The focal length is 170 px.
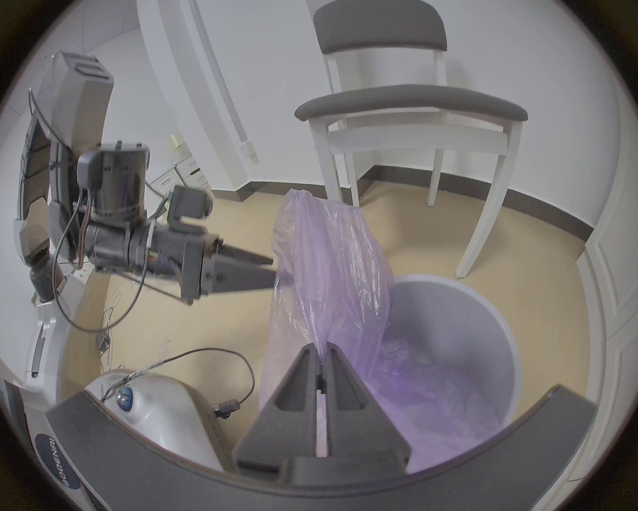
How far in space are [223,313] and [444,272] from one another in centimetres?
71.3

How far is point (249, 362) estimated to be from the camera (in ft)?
1.31

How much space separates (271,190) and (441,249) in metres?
0.99

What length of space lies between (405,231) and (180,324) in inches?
36.48

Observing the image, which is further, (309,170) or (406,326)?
(309,170)

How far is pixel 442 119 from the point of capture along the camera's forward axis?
0.38m

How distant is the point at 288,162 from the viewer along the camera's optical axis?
0.80 m

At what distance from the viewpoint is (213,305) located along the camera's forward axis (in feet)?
1.83

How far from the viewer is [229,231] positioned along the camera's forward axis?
89.3 cm

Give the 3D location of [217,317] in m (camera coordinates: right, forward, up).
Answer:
(-0.347, 0.521, -0.212)

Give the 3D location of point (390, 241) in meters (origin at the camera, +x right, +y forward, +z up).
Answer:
(0.249, 0.567, 0.047)

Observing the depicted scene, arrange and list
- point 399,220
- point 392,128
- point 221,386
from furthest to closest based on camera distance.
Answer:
point 399,220, point 221,386, point 392,128

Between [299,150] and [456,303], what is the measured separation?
799 mm

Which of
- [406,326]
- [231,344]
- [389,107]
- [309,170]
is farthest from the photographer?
[309,170]

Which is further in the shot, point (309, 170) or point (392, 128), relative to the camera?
point (309, 170)

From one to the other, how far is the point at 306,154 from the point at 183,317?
2.819 ft

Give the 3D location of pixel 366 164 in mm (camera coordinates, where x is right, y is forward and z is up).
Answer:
(231, 759, 439)

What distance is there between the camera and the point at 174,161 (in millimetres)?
1708

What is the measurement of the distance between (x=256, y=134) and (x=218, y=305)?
2.824ft

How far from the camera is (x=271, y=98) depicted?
1.870 ft

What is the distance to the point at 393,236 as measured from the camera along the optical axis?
1.907 ft

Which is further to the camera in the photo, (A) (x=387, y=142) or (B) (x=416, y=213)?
(B) (x=416, y=213)

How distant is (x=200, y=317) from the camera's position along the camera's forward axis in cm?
53.3
